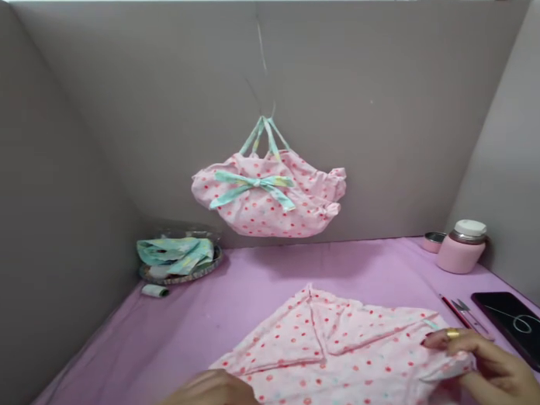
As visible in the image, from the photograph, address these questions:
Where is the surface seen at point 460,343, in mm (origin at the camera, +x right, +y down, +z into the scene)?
(170, 169, 171)

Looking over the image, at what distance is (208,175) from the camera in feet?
1.597

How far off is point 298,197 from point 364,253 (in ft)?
0.981

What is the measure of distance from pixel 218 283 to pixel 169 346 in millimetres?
176

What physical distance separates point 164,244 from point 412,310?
52.6 cm

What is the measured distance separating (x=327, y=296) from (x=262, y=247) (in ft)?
1.001

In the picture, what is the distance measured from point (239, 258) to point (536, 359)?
604mm

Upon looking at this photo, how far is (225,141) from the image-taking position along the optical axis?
2.151 ft

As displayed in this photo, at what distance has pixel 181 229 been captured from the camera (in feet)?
2.095

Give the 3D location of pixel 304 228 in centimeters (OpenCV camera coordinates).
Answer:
(6.5, 6.6, 44.8)

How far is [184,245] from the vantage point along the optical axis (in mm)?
561

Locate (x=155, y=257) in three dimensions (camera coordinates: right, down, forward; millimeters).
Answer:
(-251, 167, 578)

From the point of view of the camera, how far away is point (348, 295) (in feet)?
1.456

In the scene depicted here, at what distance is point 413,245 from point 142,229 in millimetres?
685

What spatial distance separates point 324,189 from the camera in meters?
0.489

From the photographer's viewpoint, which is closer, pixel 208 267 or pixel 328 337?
pixel 328 337

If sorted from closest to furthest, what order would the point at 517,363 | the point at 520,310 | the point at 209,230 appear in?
the point at 517,363 → the point at 520,310 → the point at 209,230

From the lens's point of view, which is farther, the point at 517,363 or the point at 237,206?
the point at 237,206

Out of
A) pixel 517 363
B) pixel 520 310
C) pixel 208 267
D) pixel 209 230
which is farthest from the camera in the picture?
pixel 209 230

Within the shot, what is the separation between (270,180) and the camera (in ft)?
1.376

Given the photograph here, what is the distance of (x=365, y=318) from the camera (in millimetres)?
354

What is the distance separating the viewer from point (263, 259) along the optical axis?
61.2 centimetres
